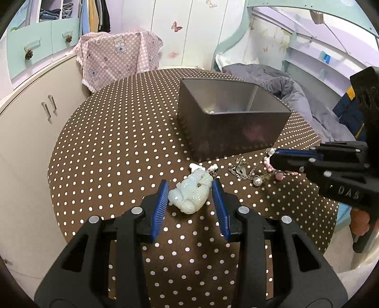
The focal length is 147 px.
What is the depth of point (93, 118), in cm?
20.4
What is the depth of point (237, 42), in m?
1.371
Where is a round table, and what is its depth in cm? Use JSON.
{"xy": [118, 142], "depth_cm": 17.6}
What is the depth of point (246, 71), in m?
1.266
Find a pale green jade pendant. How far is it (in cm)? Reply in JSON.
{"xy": [190, 194], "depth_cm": 11.3}
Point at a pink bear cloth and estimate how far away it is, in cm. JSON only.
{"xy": [118, 56], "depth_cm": 73.9}
